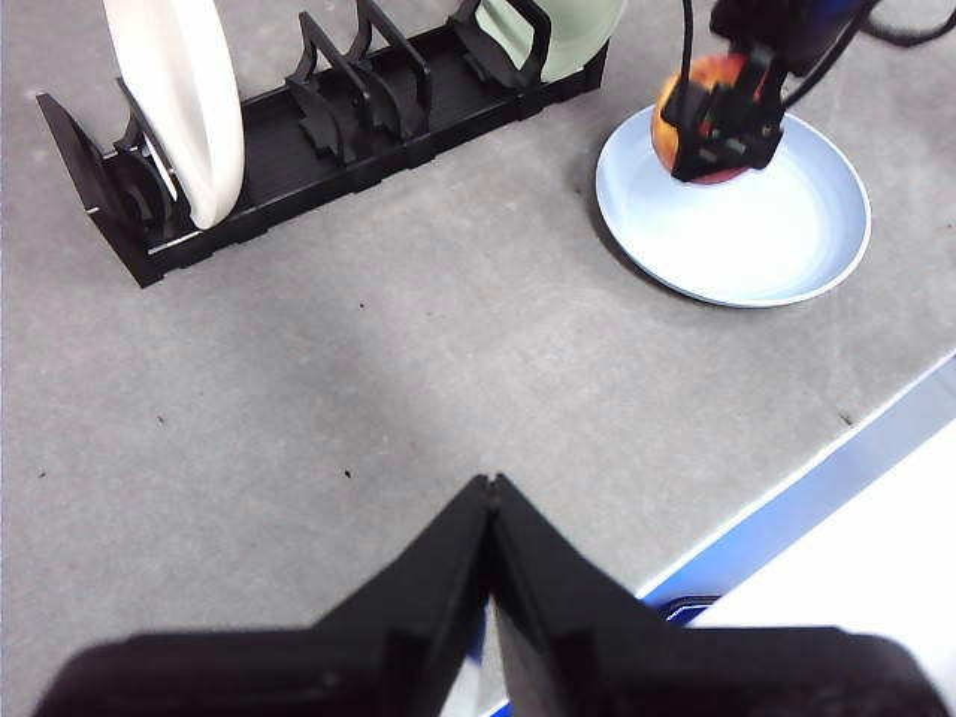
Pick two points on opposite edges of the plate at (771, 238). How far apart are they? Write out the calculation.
Actual size ~ 19.3 cm
Edge pixels: (599, 202), (869, 216)
Size in the image = sqrt((869 - 599)**2 + (216 - 202)**2) = 270 px
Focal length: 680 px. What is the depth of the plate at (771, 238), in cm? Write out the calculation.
Distance = focal length * actual size / size in the image = 680 * 19.3 / 270 = 48.6 cm
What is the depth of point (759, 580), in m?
0.392
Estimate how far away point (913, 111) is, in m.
0.571
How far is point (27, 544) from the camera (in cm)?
39.2
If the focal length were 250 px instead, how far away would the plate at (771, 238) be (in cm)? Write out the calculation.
Distance = focal length * actual size / size in the image = 250 * 19.3 / 270 = 17.9 cm
